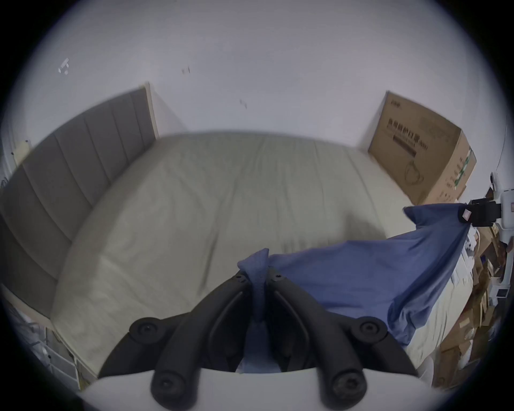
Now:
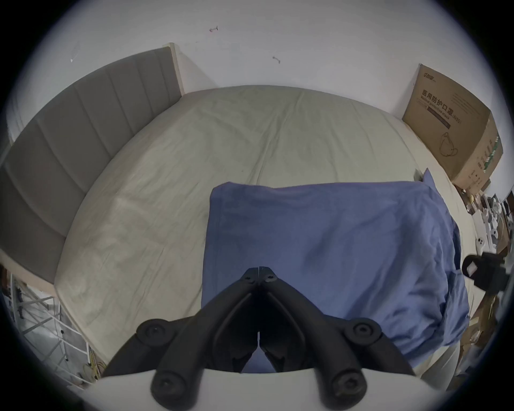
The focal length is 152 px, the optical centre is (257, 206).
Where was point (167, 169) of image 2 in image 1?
[140, 235]
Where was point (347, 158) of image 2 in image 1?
[293, 221]
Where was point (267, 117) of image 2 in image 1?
[226, 178]
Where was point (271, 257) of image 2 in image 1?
hidden
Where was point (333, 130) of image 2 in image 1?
[286, 188]
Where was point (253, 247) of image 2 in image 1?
hidden
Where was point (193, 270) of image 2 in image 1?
hidden
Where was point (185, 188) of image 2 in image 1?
[155, 257]
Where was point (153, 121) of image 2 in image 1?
[127, 171]
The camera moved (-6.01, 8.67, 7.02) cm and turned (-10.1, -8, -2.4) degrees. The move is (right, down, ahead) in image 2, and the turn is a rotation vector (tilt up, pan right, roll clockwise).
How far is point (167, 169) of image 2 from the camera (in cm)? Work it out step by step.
Same point in image 1: (140, 235)
Lens distortion: too large to triangulate
Depth by eye ≈ 29.5 cm
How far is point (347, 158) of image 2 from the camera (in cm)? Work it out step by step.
Same point in image 1: (293, 221)
Lens distortion: too large to triangulate
Depth by eye ≈ 30.2 cm
